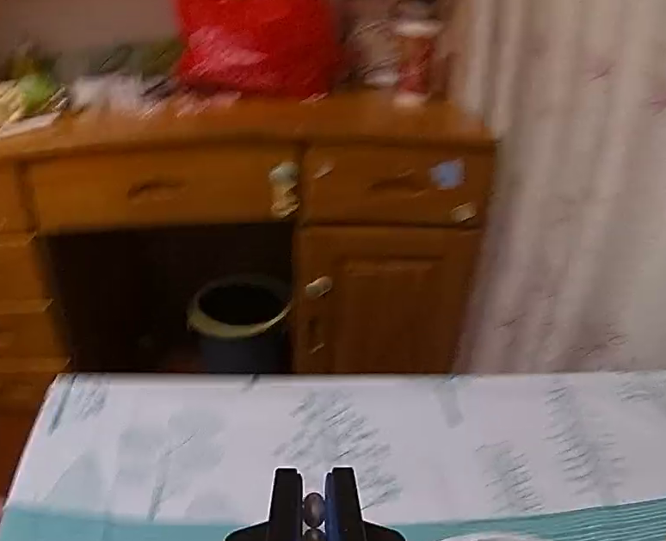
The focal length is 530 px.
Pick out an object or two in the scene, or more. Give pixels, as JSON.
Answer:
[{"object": "long pearl necklace", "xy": [312, 526]}]

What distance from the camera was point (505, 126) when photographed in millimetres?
897

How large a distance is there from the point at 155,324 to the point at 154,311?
0.160ft

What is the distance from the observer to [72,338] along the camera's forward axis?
1.040 metres

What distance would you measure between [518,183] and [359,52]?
54.3cm

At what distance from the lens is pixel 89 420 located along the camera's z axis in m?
0.378

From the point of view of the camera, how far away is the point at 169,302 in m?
1.424

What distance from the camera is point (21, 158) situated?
80.5 centimetres

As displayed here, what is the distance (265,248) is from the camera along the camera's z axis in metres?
1.390

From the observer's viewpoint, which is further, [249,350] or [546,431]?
[249,350]

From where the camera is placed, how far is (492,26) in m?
0.900

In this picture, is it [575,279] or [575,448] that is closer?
[575,448]

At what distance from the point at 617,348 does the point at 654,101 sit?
35.1cm

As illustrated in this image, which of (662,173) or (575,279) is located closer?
(662,173)

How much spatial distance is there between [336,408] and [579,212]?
466 millimetres

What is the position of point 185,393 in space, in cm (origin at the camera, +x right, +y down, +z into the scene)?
(-12.1, 9.9, 41.4)

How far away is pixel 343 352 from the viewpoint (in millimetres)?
1088

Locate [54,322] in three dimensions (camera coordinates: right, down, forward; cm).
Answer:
(-57.0, 9.1, 97.8)
